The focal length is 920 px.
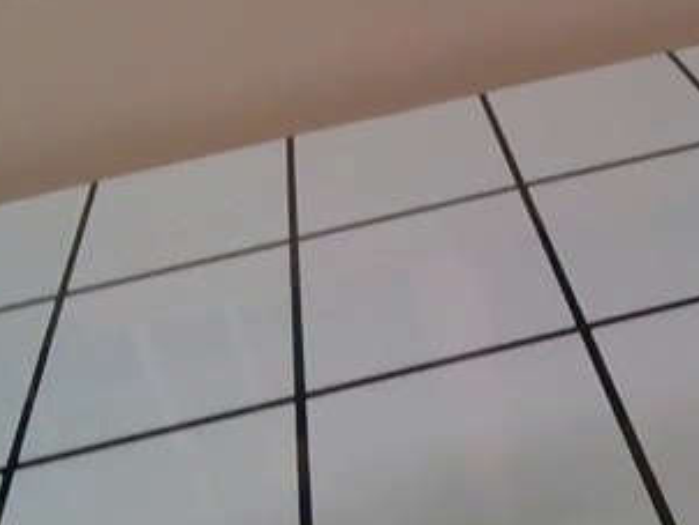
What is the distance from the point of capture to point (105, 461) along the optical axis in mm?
317

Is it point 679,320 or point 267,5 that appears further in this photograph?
point 267,5

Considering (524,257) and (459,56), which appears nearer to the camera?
(524,257)

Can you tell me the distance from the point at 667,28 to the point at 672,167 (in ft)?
0.44

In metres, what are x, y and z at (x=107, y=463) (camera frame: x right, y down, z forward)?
(-0.079, 0.067, 0.316)

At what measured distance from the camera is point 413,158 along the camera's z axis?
0.44 meters

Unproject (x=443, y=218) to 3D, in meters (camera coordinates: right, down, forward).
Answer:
(0.040, -0.018, 0.390)

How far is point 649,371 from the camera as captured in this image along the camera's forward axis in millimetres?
286

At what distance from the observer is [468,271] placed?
1.164ft

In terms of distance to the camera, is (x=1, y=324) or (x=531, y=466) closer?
(x=531, y=466)

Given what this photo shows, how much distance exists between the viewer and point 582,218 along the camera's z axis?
1.200 feet

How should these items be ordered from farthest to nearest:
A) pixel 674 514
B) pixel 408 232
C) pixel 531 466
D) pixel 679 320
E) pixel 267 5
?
1. pixel 267 5
2. pixel 408 232
3. pixel 679 320
4. pixel 531 466
5. pixel 674 514

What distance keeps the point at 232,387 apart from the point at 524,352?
104 millimetres

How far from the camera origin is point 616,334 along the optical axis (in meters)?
0.30

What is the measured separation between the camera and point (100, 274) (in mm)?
416

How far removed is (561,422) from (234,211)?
0.679 ft

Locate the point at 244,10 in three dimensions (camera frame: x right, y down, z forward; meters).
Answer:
(-0.049, -0.122, 0.470)

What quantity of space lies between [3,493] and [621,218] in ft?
0.81

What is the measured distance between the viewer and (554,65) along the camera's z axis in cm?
48.8

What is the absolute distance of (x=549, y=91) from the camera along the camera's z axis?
1.510 ft

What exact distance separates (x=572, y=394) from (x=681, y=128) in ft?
0.57

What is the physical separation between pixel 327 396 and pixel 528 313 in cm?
7.7

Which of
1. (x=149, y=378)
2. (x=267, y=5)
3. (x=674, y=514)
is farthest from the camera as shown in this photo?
(x=267, y=5)
